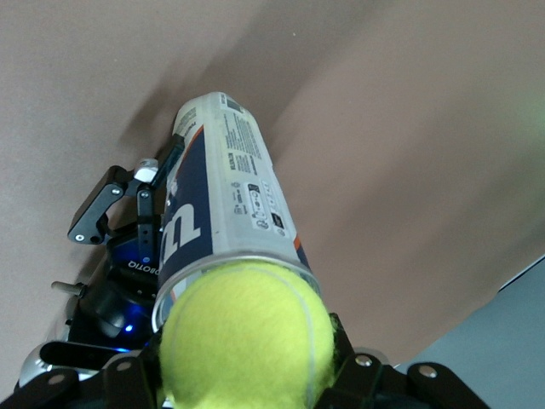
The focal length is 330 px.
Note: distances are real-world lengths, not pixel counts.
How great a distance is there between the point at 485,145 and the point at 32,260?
0.538 m

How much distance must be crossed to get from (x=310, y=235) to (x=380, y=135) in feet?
0.493

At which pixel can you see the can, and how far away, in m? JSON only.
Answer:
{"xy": [226, 192], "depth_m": 0.168}

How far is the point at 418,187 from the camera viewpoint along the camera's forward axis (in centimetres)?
42.1

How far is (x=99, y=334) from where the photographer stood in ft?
0.833

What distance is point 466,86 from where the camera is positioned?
1.140 feet

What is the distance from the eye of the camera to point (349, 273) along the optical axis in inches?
19.58

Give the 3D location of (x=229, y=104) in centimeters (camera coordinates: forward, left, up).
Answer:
(26.1, 3.6, 8.1)

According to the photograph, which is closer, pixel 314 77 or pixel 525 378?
pixel 314 77

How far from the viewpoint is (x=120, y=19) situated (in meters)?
0.241

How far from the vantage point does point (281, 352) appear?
110mm

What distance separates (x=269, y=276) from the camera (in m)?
0.129

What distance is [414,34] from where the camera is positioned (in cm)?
30.0

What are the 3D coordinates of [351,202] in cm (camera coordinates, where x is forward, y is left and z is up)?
(41.0, -9.5, 0.4)

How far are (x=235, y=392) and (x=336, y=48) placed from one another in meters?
0.281

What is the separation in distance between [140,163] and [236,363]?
0.554 feet

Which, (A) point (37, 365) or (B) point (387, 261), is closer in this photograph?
(A) point (37, 365)

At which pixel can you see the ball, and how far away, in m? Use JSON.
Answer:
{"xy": [247, 340], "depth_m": 0.110}
